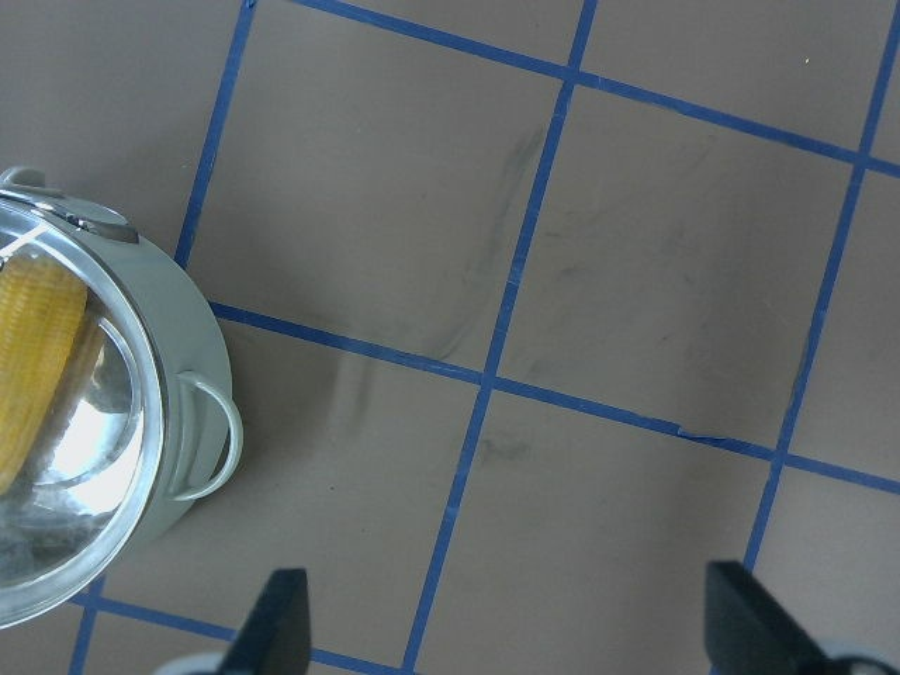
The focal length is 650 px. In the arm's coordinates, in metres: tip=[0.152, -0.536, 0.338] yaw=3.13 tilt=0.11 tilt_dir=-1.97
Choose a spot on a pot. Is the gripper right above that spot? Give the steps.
Pot: pixel (145, 390)
Where the gripper would land: (452, 419)
Error right in the image ≈ -0.172 m
Error up in the image ≈ 0.035 m
Image right, in the arm's axes = (cos(yaw), sin(yaw)) = (cos(3.13), sin(3.13)) = (-1.000, 0.012)
Image up, in the arm's axes = (-sin(yaw), cos(yaw)) = (-0.012, -1.000)
Move = error right × image right + error up × image up = -0.172 × (-1.000, 0.012) + 0.035 × (-0.012, -1.000) = (0.172, -0.037) m
New position = tip + move = (0.152, -0.536) + (0.172, -0.037) = (0.324, -0.573) m
Distance to move = √(0.172² + (-0.037)²) = 0.176 m
Lined up (within 0.02 m)? 0.176 ≥ 0.02, so no
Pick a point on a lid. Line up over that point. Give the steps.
Lid: pixel (79, 373)
Where the gripper would land: (452, 419)
Error right in the image ≈ -0.247 m
Error up in the image ≈ 0.042 m
Image right, in the arm's axes = (cos(yaw), sin(yaw)) = (cos(3.13), sin(3.13)) = (-1.000, 0.012)
Image up, in the arm's axes = (-sin(yaw), cos(yaw)) = (-0.012, -1.000)
Move = error right × image right + error up × image up = -0.247 × (-1.000, 0.012) + 0.042 × (-0.012, -1.000) = (0.246, -0.045) m
New position = tip + move = (0.152, -0.536) + (0.246, -0.045) = (0.398, -0.581) m
Distance to move = √(0.246² + (-0.045)²) = 0.250 m
Already lined up (within 0.02 m)? 0.250 ≥ 0.02, so no
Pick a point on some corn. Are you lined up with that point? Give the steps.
Corn: pixel (42, 296)
Where the gripper would land: (452, 419)
Error right in the image ≈ -0.248 m
Error up in the image ≈ 0.090 m
Image right, in the arm's axes = (cos(yaw), sin(yaw)) = (cos(3.13), sin(3.13)) = (-1.000, 0.012)
Image up, in the arm's axes = (-sin(yaw), cos(yaw)) = (-0.012, -1.000)
Move = error right × image right + error up × image up = -0.248 × (-1.000, 0.012) + 0.090 × (-0.012, -1.000) = (0.247, -0.093) m
New position = tip + move = (0.152, -0.536) + (0.247, -0.093) = (0.399, -0.629) m
Distance to move = √(0.247² + (-0.093)²) = 0.264 m
Lined up (within 0.02 m)? 0.264 ≥ 0.02, so no
